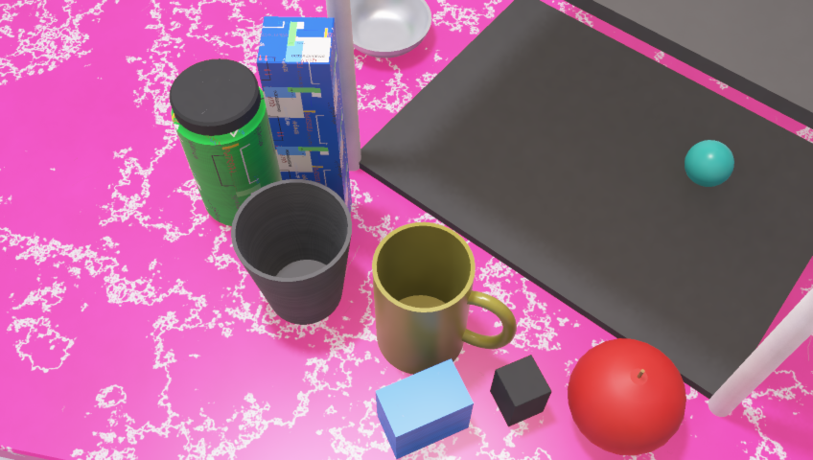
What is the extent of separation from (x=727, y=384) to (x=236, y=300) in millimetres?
376

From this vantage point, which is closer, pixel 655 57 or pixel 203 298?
pixel 203 298

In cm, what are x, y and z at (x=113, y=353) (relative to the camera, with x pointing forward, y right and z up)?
(62.9, -22.7, -9.6)

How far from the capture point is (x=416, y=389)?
0.56m

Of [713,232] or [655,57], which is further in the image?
[655,57]

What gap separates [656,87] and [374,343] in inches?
14.38

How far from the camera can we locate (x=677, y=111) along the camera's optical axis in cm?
74.7

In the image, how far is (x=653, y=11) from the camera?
41.2cm

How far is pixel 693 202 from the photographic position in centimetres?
69.4

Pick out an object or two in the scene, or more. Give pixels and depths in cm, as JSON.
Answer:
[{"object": "box", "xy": [305, 100], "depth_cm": 53.0}, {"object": "bowl", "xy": [388, 26], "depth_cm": 81.0}]

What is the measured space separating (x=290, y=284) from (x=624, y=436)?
0.810 ft

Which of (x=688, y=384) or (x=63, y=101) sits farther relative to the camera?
(x=63, y=101)

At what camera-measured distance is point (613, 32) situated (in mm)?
813

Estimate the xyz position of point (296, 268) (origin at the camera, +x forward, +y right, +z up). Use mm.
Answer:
(665, -90, -32)

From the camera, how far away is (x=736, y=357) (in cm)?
62.0

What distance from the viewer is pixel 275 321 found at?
644mm

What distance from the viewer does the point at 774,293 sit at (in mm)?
649

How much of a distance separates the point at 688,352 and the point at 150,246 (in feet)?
1.45
